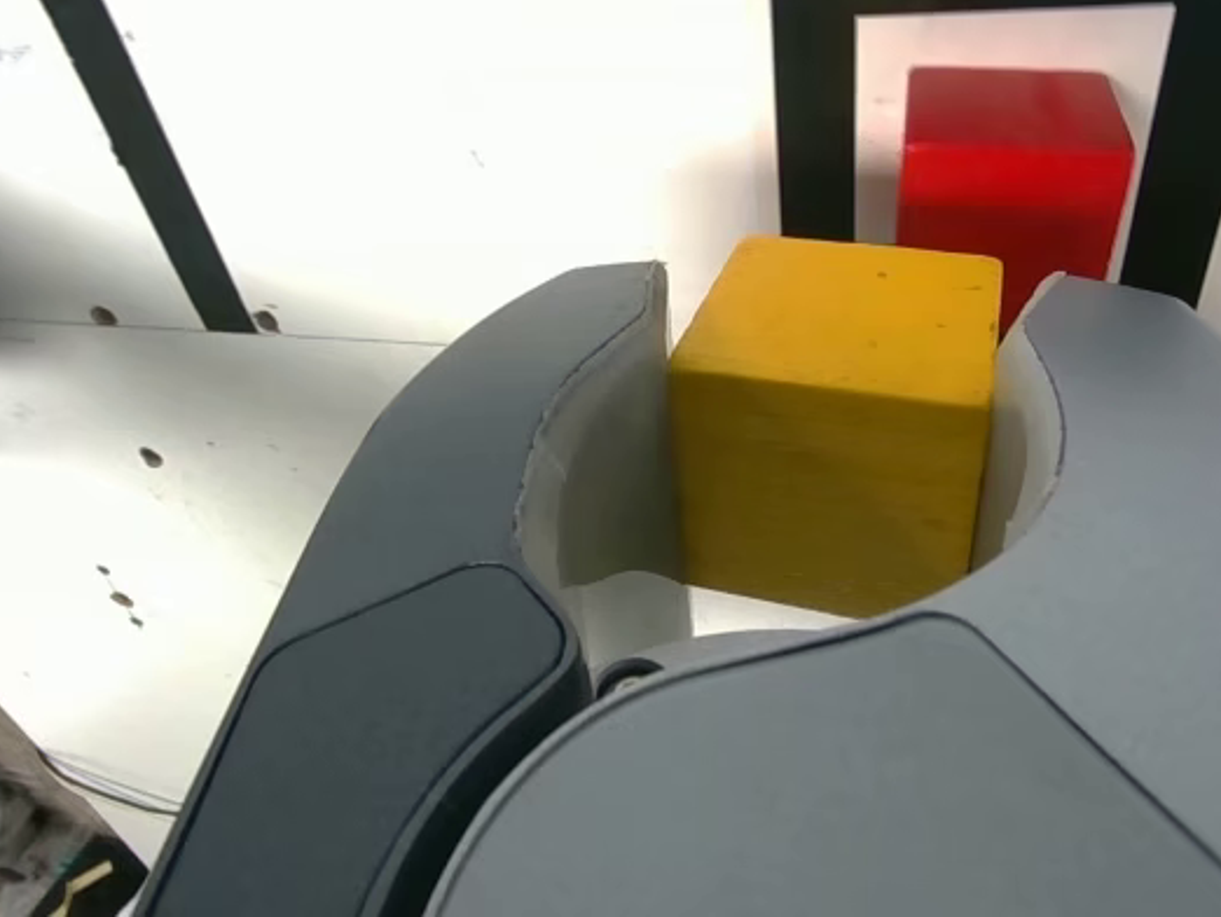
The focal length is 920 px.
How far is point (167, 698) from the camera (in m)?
0.473
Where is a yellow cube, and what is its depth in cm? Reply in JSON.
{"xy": [887, 466], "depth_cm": 10.7}
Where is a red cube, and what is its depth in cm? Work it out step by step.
Pixel: (1016, 167)
Edge pixels: (899, 192), (1120, 208)
Apparent size = sqrt((1120 - 899)**2 + (208 - 192)**2) = 222 px
Physical size ~ 3.8 cm
Depth = focal length * physical size / apparent size = 920 * 3.8 / 222 = 15.7 cm
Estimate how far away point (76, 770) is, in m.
0.566
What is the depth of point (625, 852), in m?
0.051
